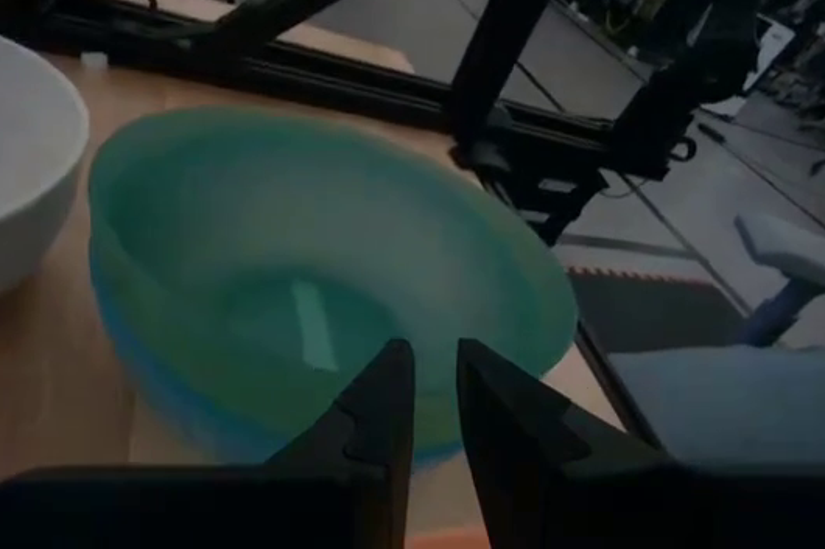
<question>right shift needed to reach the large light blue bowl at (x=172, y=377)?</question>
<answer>No.</answer>
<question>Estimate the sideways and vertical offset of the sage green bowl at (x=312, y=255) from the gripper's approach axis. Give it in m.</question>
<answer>Left 0.051m / down 0.022m.</answer>
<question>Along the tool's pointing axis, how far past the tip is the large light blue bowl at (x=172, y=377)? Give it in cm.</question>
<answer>1.9cm.</answer>
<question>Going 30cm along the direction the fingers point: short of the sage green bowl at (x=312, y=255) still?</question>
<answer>No.</answer>
